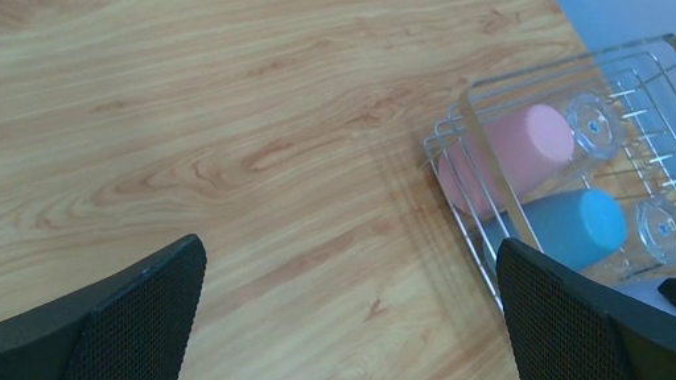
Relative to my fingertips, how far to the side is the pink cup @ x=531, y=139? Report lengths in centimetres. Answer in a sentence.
To be in line with the pink cup @ x=531, y=139, the fingertips should slide 13.9 cm right.

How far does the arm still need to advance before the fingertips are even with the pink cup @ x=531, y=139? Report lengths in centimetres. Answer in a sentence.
Counting only the direction the gripper points, the pink cup @ x=531, y=139 is ahead of the jaw tips by 20.8 cm.

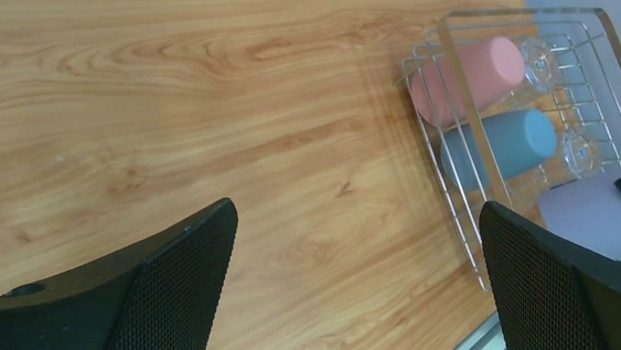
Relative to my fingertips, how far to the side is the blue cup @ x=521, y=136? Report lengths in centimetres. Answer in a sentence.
To be in line with the blue cup @ x=521, y=136, the fingertips should slide 15.3 cm right.

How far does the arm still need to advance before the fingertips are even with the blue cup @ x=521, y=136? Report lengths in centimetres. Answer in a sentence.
Counting only the direction the gripper points, the blue cup @ x=521, y=136 is ahead of the jaw tips by 19.6 cm.

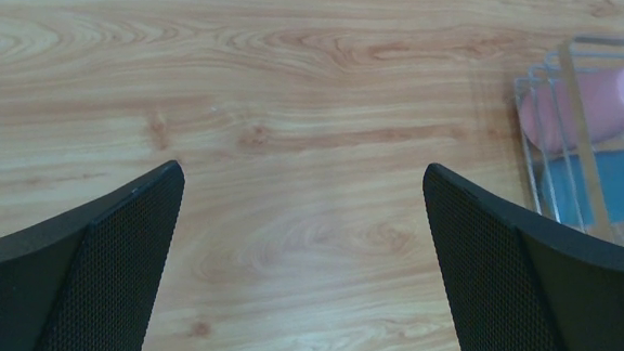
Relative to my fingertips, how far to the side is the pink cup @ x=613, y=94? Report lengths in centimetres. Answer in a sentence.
To be in line with the pink cup @ x=613, y=94, the fingertips should slide 28.2 cm right.

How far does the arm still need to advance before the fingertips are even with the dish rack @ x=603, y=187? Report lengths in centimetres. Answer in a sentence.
Counting only the direction the gripper points, the dish rack @ x=603, y=187 is ahead of the jaw tips by 12.5 cm.

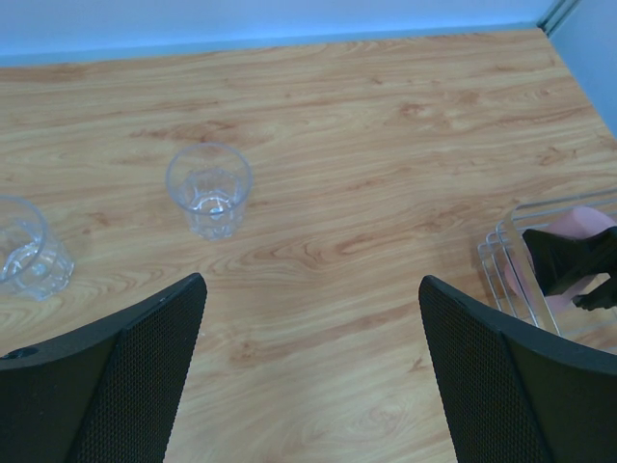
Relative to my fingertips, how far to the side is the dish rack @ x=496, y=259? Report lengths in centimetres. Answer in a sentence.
To be in line with the dish rack @ x=496, y=259, the fingertips should slide 24.1 cm right.

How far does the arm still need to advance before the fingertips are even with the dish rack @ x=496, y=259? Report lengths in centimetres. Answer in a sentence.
Counting only the direction the gripper points, the dish rack @ x=496, y=259 is ahead of the jaw tips by 21.9 cm.

